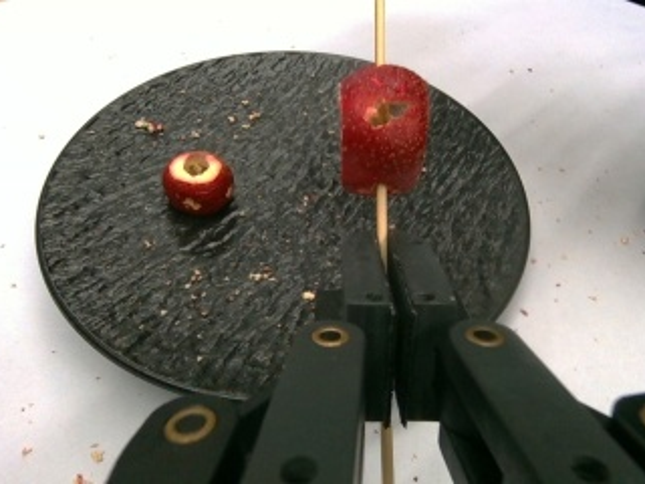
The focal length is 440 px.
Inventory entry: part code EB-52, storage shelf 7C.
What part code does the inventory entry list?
The part code listed is EB-52.
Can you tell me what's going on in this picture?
A black gripper holds a wooden skewer with a red fruit-like piece on it, above a dark round plate where a smaller red piece and some crumbs lie.
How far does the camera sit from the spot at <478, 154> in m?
~0.216 metres
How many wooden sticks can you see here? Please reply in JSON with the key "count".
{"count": 1}
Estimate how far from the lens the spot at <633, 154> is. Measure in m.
~0.254 metres
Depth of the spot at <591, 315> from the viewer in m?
~0.183 metres
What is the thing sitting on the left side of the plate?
It is a small, round red piece, possibly fruit, with a pale top and a hole in it.
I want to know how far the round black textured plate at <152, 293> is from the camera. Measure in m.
~0.163 metres
